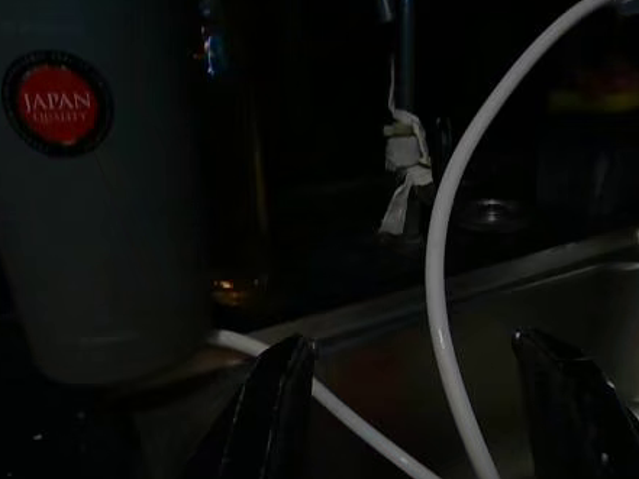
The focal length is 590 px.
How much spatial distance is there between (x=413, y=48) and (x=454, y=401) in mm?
284

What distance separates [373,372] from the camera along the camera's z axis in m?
0.452

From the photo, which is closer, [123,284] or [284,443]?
[284,443]

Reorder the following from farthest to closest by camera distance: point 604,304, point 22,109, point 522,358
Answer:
point 604,304, point 22,109, point 522,358

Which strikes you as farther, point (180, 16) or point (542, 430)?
point (180, 16)

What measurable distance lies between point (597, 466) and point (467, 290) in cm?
43.4

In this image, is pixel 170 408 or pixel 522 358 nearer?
pixel 522 358

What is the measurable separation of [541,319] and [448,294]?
0.099 metres

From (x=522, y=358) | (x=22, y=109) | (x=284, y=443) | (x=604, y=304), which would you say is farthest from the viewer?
(x=604, y=304)

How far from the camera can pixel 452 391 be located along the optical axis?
1.031 ft

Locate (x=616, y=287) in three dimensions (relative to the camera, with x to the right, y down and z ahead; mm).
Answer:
(283, 45, 535)

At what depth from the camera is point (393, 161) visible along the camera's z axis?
49.7cm

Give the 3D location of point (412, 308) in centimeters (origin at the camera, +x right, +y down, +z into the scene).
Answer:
(7.5, 5.6, 47.0)

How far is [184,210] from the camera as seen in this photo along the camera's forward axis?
0.357 m

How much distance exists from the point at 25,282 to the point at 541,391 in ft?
1.065

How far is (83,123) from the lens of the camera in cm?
30.5

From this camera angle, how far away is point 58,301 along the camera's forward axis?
13.50 inches

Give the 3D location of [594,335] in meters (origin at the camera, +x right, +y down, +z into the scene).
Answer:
(0.265, 0.092, 0.541)

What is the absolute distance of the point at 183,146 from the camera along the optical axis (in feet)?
1.140

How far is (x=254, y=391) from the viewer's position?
8.8cm

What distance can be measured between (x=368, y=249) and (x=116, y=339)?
24.7 cm

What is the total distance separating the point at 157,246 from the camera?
1.142ft

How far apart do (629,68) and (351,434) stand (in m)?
0.448
